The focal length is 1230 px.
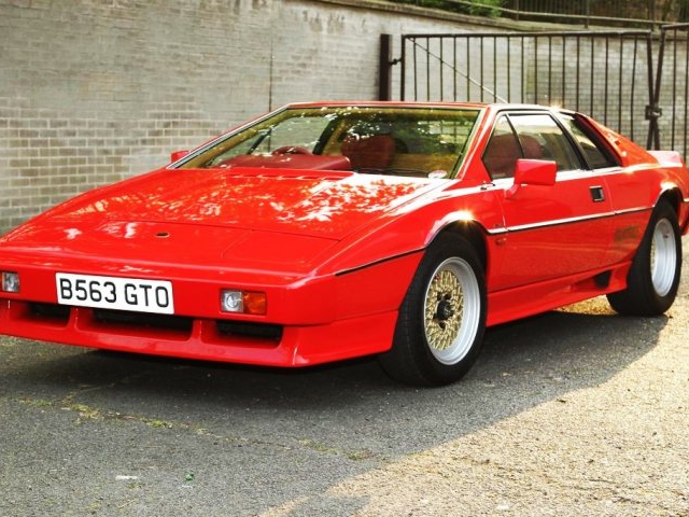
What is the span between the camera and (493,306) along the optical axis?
5.77 m

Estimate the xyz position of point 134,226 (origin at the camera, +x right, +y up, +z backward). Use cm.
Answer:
(-88, 13, -518)

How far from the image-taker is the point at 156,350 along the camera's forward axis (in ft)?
15.7

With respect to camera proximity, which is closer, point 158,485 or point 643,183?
point 158,485

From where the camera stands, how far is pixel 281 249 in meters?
4.79

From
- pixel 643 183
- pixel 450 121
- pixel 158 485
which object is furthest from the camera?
pixel 643 183

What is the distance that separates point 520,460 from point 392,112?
8.10 feet

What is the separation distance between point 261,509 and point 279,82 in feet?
33.0

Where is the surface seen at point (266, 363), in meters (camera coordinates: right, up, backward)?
(-0.29, -0.40, -4.66)

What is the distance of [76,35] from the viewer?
35.4 ft

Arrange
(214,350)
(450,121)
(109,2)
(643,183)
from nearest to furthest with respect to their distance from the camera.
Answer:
(214,350) < (450,121) < (643,183) < (109,2)

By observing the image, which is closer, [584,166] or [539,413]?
[539,413]

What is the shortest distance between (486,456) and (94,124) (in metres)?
7.51

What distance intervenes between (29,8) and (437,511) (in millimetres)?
7751

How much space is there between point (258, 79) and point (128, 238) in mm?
8211

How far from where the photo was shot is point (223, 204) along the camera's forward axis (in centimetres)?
536

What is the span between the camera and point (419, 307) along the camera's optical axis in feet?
16.7

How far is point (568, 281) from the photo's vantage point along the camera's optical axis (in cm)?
641

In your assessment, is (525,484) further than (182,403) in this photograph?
No

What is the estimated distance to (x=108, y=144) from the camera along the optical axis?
11.2m

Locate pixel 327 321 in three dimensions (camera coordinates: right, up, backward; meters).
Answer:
(-0.06, -0.24, -4.67)

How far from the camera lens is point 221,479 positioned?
3.94 meters

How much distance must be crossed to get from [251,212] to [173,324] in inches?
23.7
